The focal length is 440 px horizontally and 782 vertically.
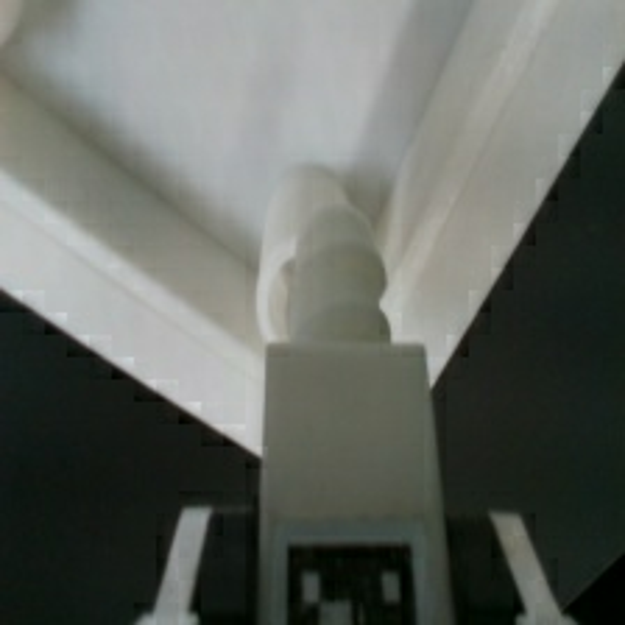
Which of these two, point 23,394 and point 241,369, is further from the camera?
point 23,394

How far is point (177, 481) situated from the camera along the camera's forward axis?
21.4cm

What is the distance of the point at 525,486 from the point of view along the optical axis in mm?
205

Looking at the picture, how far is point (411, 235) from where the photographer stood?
0.127 meters

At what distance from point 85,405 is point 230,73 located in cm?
11.7

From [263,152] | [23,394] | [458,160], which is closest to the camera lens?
[458,160]

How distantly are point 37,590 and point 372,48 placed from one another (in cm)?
25.6

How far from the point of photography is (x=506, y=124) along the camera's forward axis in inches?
4.45

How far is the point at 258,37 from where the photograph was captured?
0.437 feet

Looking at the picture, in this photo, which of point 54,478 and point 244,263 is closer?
point 244,263

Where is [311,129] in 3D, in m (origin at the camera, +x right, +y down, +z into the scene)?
(-0.002, -0.032, 0.143)

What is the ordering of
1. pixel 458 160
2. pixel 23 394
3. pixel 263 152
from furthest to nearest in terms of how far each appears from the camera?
1. pixel 23 394
2. pixel 263 152
3. pixel 458 160

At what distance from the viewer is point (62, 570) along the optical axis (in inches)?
9.74

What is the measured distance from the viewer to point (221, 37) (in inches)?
5.26

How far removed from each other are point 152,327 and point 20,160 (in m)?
0.046

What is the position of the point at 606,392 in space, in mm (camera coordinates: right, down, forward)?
(120, 20, 183)

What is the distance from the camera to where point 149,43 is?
0.135 meters

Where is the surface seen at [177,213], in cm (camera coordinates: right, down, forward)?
(-4.9, -1.8, 15.3)

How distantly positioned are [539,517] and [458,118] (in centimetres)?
14.5

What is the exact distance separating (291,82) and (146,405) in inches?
4.32

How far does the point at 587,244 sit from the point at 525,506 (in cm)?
8.4

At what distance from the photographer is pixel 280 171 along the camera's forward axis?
0.148 m
